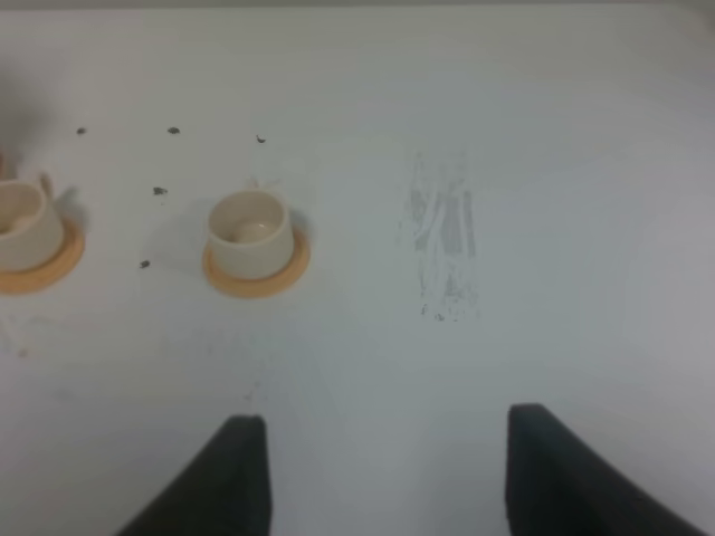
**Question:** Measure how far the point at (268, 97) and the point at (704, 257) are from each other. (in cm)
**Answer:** 37.1

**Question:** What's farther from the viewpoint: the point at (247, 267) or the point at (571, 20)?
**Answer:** point at (571, 20)

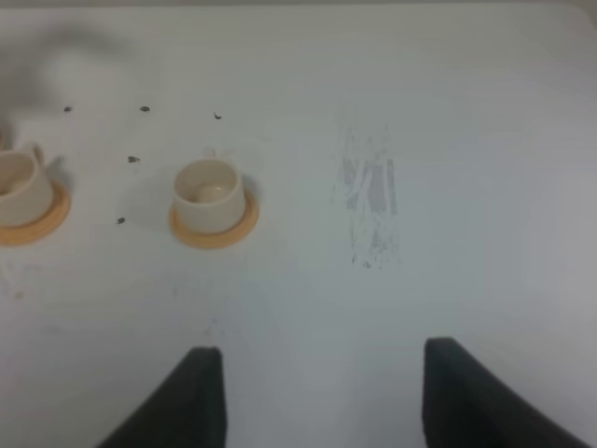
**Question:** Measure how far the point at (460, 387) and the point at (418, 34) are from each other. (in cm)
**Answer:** 62.6

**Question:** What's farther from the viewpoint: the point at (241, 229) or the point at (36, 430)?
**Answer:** point at (241, 229)

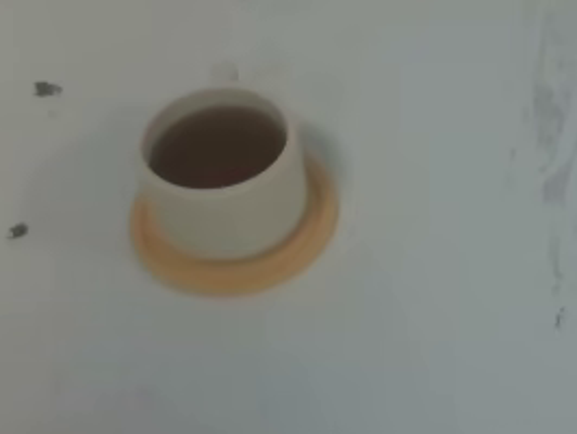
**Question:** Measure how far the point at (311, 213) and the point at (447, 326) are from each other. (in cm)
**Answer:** 6.6

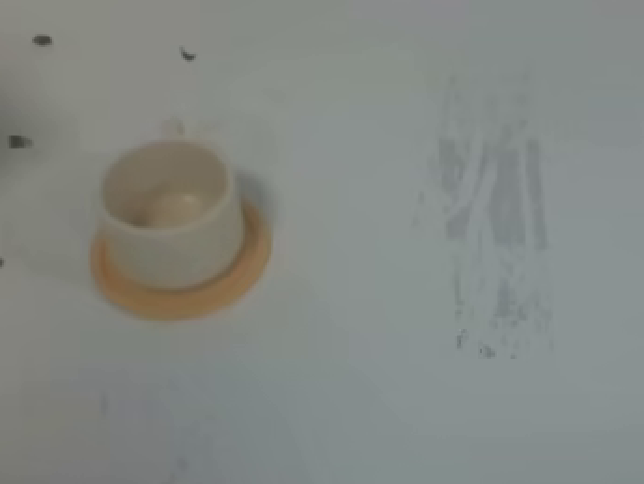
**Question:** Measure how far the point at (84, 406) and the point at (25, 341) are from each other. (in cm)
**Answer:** 4.2

